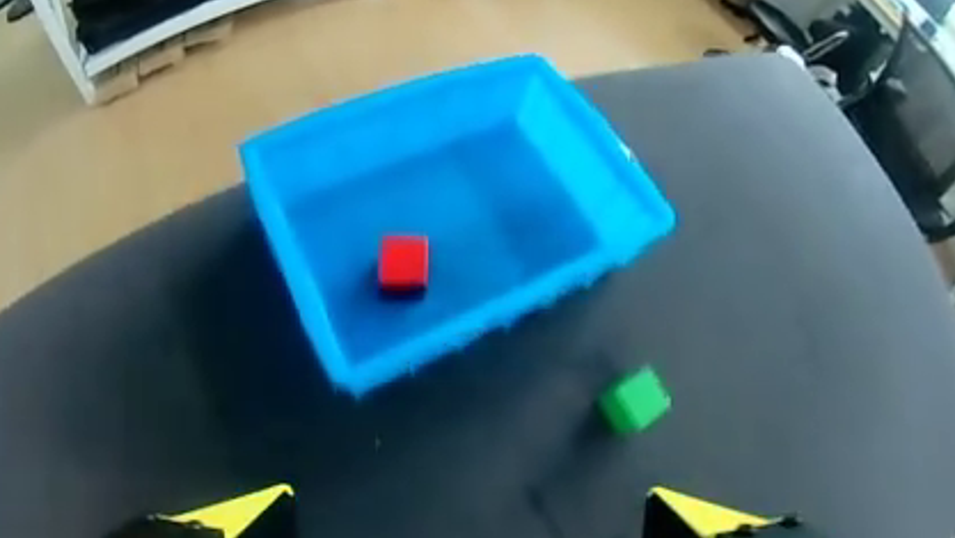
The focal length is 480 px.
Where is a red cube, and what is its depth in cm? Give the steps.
Position in the image: (404, 266)
Edge pixels: (404, 236), (404, 296)
Apparent size = 296 - 236 = 60 px
Physical size: about 3.6 cm
Distance = focal length * physical size / apparent size = 480 * 3.6 / 60 = 28.8 cm
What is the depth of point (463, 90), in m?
0.310
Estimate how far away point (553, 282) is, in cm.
25.2
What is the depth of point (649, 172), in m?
0.383
